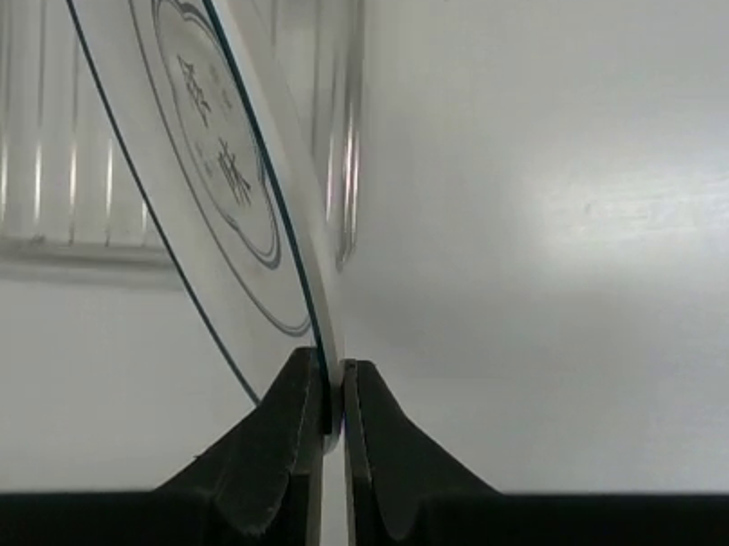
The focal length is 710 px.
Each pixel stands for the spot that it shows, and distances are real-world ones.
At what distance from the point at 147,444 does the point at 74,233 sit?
0.530 feet

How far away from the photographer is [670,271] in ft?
1.321

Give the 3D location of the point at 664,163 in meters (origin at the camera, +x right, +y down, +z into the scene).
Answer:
(0.169, -0.062, 0.402)

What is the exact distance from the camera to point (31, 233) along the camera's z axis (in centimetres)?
52.2

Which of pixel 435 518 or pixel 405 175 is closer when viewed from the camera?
pixel 435 518

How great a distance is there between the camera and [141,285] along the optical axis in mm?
496

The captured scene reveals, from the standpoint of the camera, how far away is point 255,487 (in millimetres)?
79

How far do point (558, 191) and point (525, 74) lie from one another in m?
0.072

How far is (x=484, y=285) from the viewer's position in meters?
0.432

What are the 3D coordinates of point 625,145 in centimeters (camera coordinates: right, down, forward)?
(14.8, -7.3, 40.8)

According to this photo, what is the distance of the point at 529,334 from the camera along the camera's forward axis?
1.393ft

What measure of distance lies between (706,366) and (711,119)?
0.449 ft

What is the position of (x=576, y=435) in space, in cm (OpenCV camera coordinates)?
(12.4, 9.5, 41.8)

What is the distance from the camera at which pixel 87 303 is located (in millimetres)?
509

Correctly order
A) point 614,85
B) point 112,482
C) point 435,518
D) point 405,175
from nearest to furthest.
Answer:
1. point 435,518
2. point 614,85
3. point 405,175
4. point 112,482

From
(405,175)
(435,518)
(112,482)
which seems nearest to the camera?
(435,518)

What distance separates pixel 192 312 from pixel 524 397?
22.7 cm

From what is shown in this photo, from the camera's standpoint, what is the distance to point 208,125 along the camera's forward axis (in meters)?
0.176

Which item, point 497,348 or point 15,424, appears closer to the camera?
point 497,348

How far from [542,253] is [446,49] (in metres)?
0.137

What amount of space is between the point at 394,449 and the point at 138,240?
0.436m

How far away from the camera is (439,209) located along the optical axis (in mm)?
438

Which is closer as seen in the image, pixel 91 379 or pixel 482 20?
pixel 482 20
